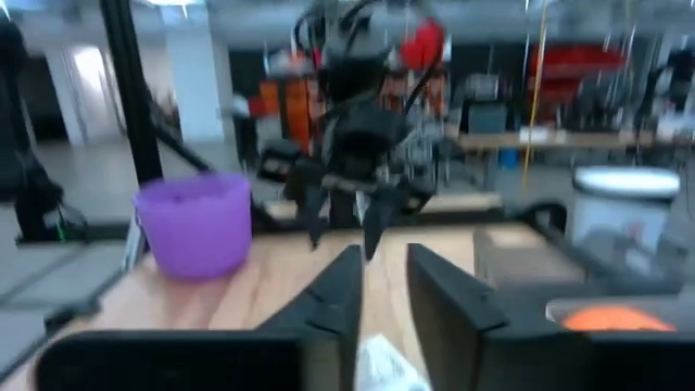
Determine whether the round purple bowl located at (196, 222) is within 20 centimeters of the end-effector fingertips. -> nope
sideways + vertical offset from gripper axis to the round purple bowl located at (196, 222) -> 22.6 centimeters to the left, 14.9 centimeters down
